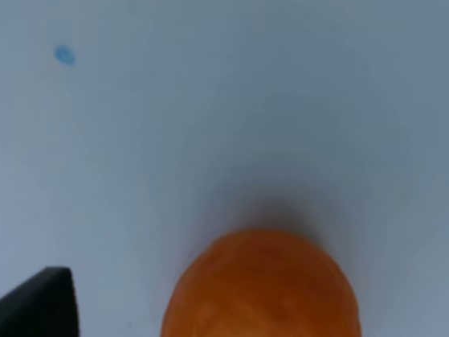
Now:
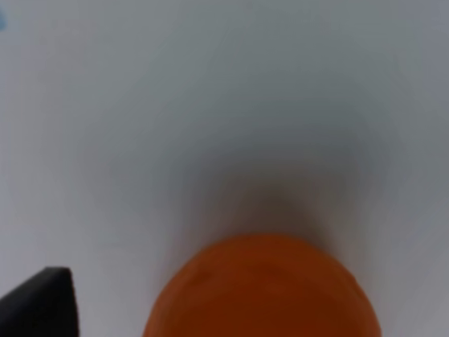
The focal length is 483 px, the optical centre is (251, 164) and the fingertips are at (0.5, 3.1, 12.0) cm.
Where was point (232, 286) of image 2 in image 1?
[239, 263]
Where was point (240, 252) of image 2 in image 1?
[246, 241]
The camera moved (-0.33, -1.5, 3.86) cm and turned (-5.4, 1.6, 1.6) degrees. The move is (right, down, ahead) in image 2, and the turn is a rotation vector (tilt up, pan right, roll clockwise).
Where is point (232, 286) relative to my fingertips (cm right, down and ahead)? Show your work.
Same point in image 1: (239, 263)
Lens distortion: small
Without the rotation = (239, 263) rotated by (5.4, -1.6, -1.6) degrees = (228, 217)
Parallax in y = 217 - 286 = -69 px
Pixels from centre = 217 - 164 = 53 px
Depth = (focal length × move down - pixels from centre × move ahead) / parallax = (483 × (-1.5) - 53 × 3.86) / (-69) = (-724.5 - 204.58) / (-69) = -929.08 / (-69) = 13.5 cm
Right of the camera = (x - centre x) × depth / focal length = (232 - 251) × 13.5 / 483 = -0.5 cm
Down from the camera = (y - centre y) × depth / focal length = (286 - 164) × 13.5 / 483 = 3.4 cm
Offset = (right, down, depth) - fingertips = (-0.5, 3.4, 13.5) - (0.5, 3.1, 12.0) = (-1.0, 0.3, 1.5) cm
Would closing now pinch that exact spot? maybe
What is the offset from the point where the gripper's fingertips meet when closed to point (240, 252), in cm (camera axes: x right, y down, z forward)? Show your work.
Same point in image 1: (246, 241)
Lens distortion: small
Without the rotation = (246, 241) rotated by (5.4, -1.6, -1.6) degrees = (234, 195)
Parallax in y = 195 - 252 = -57 px
Pixels from centre = 195 - 164 = 31 px
Depth = (focal length × move down - pixels from centre × move ahead) / parallax = (483 × (-1.5) - 31 × 3.86) / (-57) = (-724.5 - 119.66) / (-57) = -844.16 / (-57) = 14.8 cm
Right of the camera = (x - centre x) × depth / focal length = (240 - 251) × 14.8 / 483 = -0.3 cm
Down from the camera = (y - centre y) × depth / focal length = (252 - 164) × 14.8 / 483 = 2.7 cm
Offset = (right, down, depth) - fingertips = (-0.3, 2.7, 14.8) - (0.5, 3.1, 12.0) = (-0.8, -0.4, 2.8) cm
Would closing now pinch that exact spot? no
